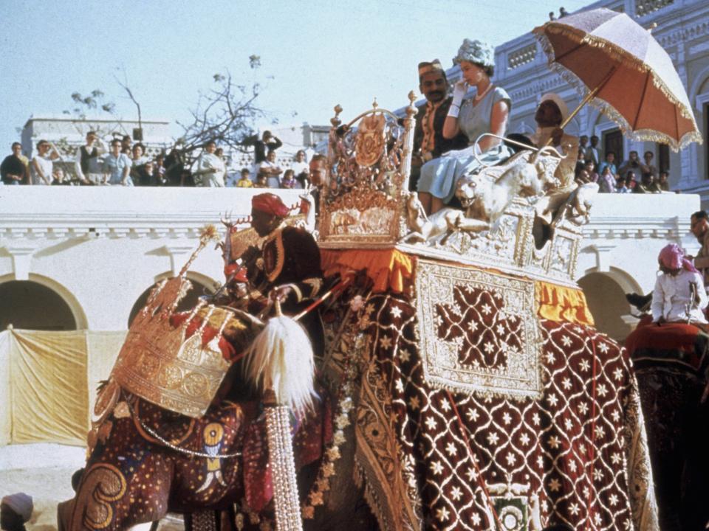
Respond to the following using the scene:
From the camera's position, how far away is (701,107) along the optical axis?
2448 centimetres

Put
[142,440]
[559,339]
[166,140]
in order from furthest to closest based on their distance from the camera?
[166,140] > [559,339] > [142,440]

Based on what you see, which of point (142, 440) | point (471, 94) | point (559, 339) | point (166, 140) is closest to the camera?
point (142, 440)

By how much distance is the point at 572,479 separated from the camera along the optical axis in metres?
6.27

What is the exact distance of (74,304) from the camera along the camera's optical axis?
18.1 meters

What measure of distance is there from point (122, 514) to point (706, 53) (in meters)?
21.6

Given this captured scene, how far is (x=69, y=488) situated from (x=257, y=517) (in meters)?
8.62

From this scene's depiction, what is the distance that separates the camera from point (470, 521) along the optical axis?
5711mm

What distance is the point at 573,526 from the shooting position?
20.3 ft

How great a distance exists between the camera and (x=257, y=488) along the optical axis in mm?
5305

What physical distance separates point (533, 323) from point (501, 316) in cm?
26

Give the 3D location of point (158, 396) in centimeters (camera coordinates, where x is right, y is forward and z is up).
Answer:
(-87, 518, -58)

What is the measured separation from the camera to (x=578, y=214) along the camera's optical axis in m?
7.08

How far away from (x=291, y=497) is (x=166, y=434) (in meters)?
0.62

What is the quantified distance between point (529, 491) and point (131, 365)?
2.21 meters

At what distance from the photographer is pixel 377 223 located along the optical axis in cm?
603

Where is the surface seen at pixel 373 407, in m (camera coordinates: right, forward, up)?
(0.09, 5.72, -0.70)

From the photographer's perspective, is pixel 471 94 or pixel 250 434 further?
pixel 471 94

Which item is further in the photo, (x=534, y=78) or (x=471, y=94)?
(x=534, y=78)

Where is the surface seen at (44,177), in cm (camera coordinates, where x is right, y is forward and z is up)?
(-480, 1806, 137)

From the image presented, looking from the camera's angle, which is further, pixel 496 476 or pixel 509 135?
pixel 509 135

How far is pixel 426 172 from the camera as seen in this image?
6.67 meters

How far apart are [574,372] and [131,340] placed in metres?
2.57
